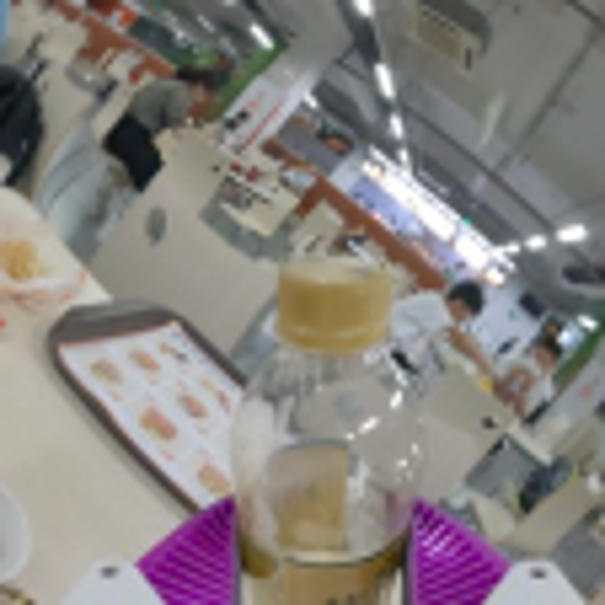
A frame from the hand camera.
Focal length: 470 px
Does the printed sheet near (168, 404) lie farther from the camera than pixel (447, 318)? No
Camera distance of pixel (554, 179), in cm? 541.3 cm
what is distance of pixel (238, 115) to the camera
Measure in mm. 6151 mm
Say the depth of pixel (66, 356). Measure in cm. 46.6 cm
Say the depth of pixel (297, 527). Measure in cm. 9.9 cm
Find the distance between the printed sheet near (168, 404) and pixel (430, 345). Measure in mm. 1997 mm
